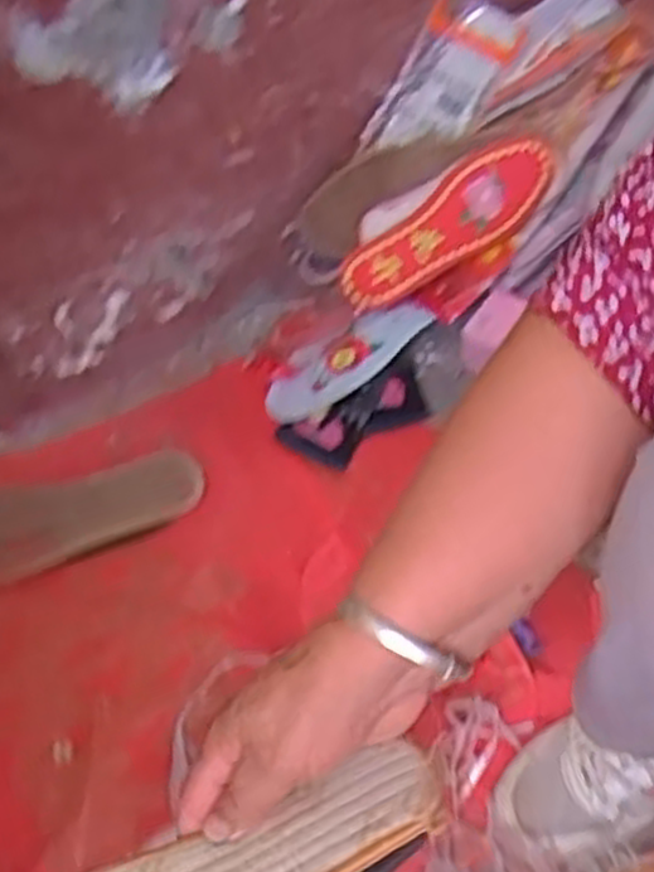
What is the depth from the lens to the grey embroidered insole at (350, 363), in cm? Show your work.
Edge pixels: (269, 417), (418, 304)
True size parallel to the image plane ≈ 16.9 cm
Apparent size = √((418 − 269)² + (417 − 304)²) = 187 px
Focal length ≈ 960 px
Depth = focal length × true size ÷ apparent size = 960 × 16.9 ÷ 187 = 86.8 cm
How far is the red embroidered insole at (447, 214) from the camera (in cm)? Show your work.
Edge pixels: (341, 293), (553, 151)
True size parallel to the image plane ≈ 22.4 cm
Apparent size = √((553 − 341)² + (293 − 151)²) = 255 px
Depth = focal length × true size ÷ apparent size = 960 × 22.4 ÷ 255 = 84.3 cm
